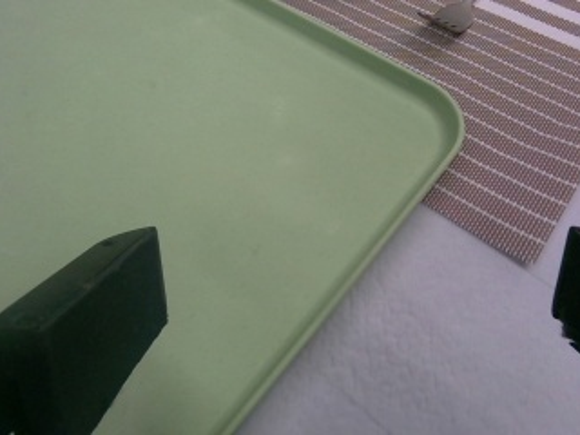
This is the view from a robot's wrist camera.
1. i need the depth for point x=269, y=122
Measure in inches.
8.6 in
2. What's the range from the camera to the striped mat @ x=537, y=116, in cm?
20.7 cm
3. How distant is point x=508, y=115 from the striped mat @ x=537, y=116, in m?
0.016 m
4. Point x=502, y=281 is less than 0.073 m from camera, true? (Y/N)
N
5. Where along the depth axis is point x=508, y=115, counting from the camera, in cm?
20.9 cm
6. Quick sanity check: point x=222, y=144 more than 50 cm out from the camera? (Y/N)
N
